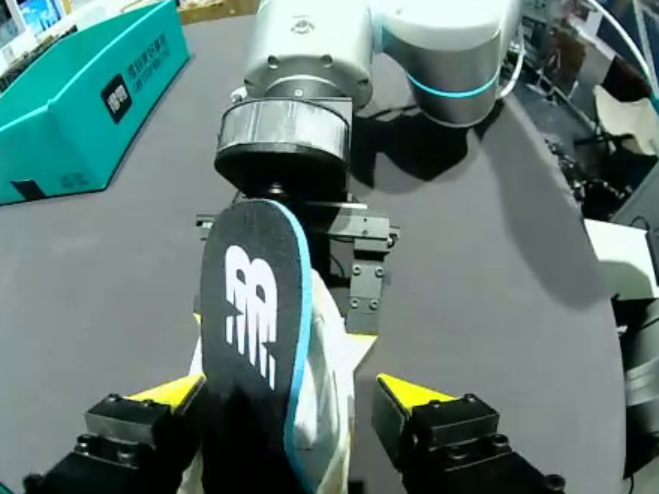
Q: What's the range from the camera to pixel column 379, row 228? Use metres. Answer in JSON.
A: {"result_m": 0.186}
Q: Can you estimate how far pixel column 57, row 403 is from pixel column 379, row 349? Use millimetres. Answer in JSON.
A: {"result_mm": 308}
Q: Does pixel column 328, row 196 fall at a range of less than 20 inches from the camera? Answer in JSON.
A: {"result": true}
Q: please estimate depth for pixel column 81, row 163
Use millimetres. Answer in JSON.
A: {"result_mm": 281}
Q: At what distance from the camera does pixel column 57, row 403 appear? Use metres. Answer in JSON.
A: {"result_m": 0.190}
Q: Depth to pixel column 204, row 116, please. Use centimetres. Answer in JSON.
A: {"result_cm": 39.3}
